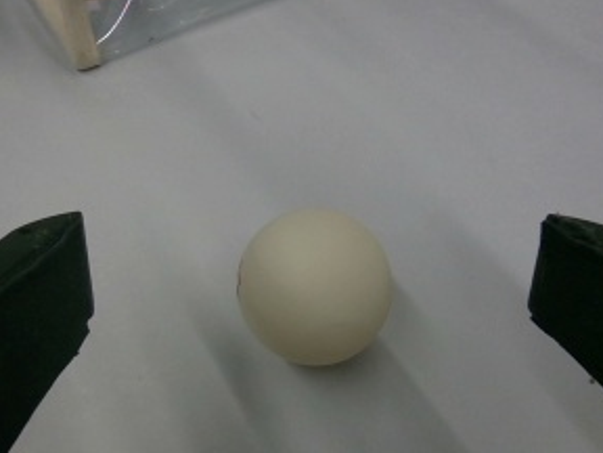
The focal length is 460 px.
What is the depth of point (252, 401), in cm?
12.3
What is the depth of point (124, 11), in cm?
20.6
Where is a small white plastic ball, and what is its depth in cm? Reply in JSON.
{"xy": [313, 288], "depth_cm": 10.2}
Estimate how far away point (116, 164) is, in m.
0.17
